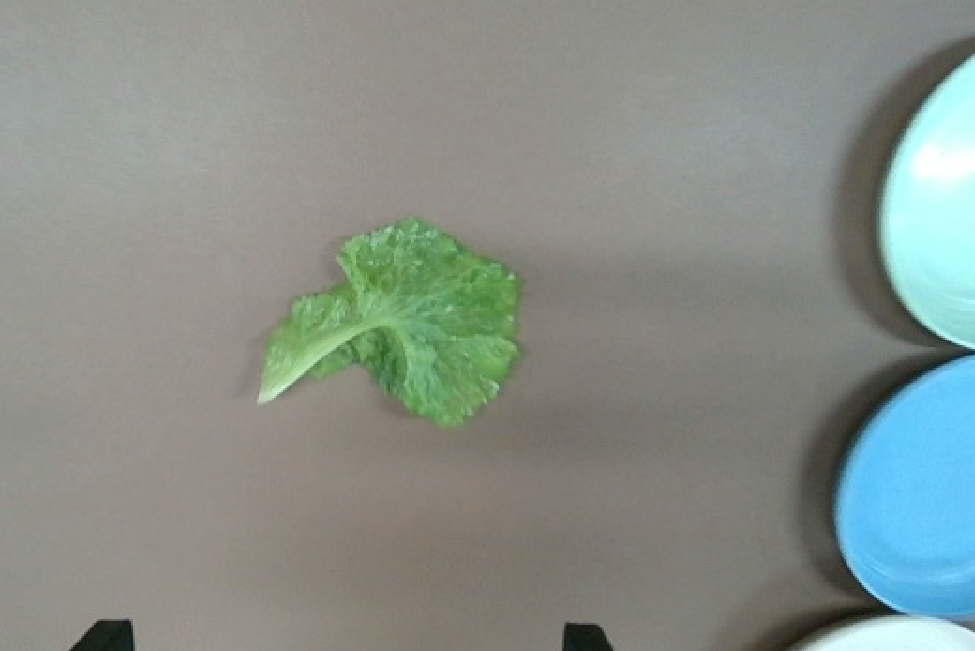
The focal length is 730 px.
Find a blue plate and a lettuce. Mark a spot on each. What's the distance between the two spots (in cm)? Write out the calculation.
Blue plate: at (910, 509), depth ≈ 51.7 cm
Lettuce: at (422, 312), depth ≈ 44.8 cm
Gap across the image ≈ 37.7 cm
Depth gap = 51.7 - 44.8 = 6.9 cm
Distance = √(gap across the image² + depth gap²) = √(37.7² + 6.9²) = 38.3 cm
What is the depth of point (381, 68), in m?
0.425
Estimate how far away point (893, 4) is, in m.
0.435
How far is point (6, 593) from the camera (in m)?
0.496
